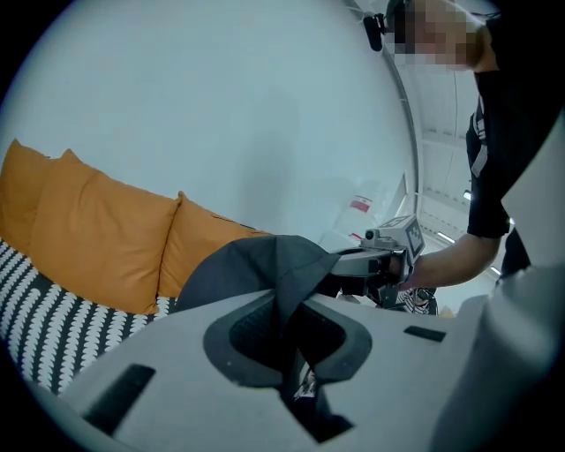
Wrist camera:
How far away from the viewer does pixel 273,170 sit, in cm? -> 64 cm
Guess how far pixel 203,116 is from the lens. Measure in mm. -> 393 mm
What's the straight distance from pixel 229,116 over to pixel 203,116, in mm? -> 105 mm
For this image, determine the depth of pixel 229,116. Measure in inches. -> 17 in
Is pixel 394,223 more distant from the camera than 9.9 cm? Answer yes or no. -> yes
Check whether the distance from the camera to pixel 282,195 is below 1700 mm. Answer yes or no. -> yes
